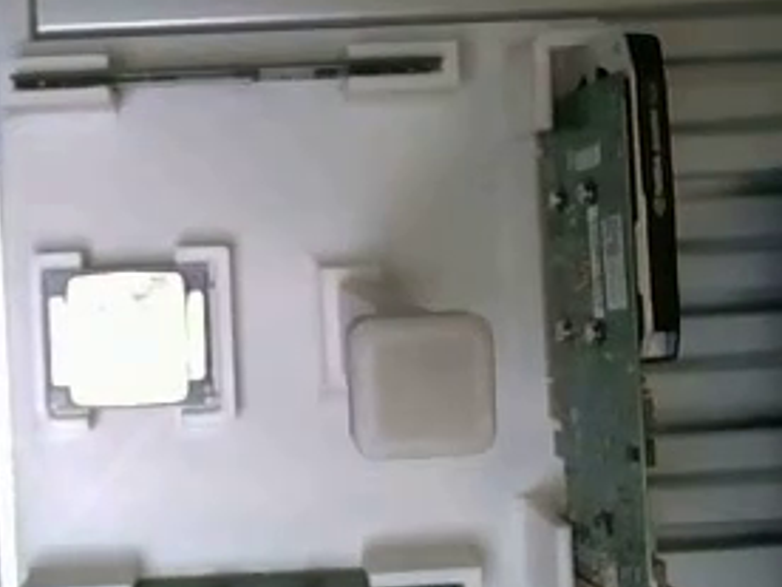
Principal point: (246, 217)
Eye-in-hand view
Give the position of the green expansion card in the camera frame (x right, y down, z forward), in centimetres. (9.9, 3.2, 31.7)
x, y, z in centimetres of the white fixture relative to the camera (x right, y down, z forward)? (1.1, -0.9, 36.9)
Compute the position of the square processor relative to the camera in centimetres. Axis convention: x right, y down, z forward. (-3.6, 4.0, 35.5)
